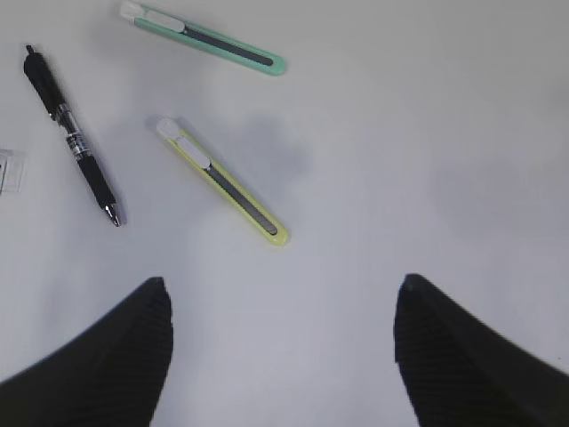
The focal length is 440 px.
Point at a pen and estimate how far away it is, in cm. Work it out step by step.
Pixel: (36, 68)
Edges: (28, 54), (117, 226)
Apparent size = sqrt((117 - 28)**2 + (226 - 54)**2) = 194 px
Physical size ~ 13.9 cm
Depth = focal length * physical size / apparent size = 440 * 13.9 / 194 = 31.5 cm
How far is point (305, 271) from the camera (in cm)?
33.2
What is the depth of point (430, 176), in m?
0.353
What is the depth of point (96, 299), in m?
0.311
